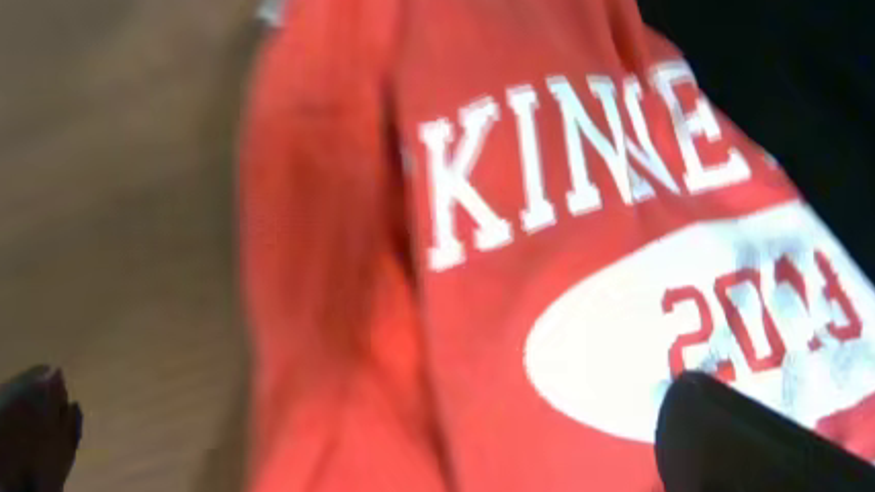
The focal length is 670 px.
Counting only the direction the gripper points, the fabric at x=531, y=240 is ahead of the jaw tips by 8.2 cm.
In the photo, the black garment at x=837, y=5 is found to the right of the gripper.
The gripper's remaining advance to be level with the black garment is 15.4 cm.
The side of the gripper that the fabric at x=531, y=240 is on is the right.
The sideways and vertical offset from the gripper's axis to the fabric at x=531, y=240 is 4.4 cm right and 2.3 cm down.
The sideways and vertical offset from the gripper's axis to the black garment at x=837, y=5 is 15.9 cm right and 2.6 cm up.
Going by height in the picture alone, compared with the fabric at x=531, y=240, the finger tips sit lower.
